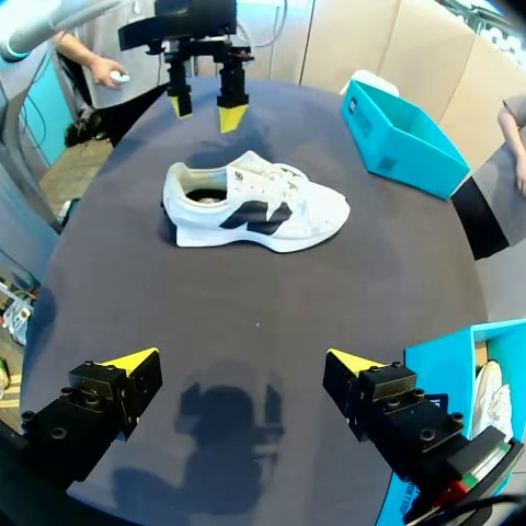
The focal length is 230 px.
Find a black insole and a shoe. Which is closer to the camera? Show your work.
Black insole: pixel (199, 194), depth ≈ 33.7 cm
Shoe: pixel (253, 199), depth ≈ 28.8 cm
Compare the depths: 28.8 < 33.7
Answer: shoe
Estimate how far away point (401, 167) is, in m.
0.421
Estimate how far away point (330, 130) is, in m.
0.540
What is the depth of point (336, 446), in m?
0.229
